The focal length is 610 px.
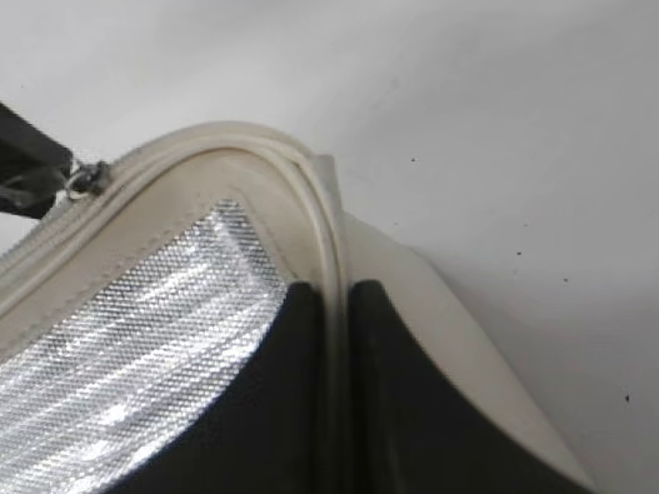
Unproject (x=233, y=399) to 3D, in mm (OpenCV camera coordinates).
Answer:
(-12, 20, 81)

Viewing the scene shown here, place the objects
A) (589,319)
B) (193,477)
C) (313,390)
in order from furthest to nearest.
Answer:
1. (589,319)
2. (313,390)
3. (193,477)

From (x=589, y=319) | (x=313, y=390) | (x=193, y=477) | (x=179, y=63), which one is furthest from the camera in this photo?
(x=179, y=63)

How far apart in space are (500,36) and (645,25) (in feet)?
0.19

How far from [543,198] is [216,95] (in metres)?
0.18

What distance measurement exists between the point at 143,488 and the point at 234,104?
0.926 ft

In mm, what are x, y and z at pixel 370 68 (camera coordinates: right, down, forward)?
(20, -88, 295)

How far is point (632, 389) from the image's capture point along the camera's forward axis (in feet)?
0.71

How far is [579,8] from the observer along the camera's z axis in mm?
258

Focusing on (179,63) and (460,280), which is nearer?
(460,280)

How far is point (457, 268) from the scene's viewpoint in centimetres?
25.4

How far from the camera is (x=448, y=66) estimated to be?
278 millimetres

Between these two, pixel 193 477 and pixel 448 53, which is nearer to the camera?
pixel 193 477

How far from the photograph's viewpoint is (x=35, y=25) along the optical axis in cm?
41.4

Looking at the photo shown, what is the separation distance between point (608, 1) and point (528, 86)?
0.159ft

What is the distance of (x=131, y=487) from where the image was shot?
0.06 metres

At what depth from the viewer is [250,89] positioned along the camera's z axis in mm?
323

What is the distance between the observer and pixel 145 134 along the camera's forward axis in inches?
13.62

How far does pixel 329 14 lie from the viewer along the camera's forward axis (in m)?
0.31

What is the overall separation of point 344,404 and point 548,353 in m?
0.15

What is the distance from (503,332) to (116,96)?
260mm

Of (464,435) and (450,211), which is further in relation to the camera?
(450,211)

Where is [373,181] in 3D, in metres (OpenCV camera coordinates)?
(0.020, -0.030, 0.280)
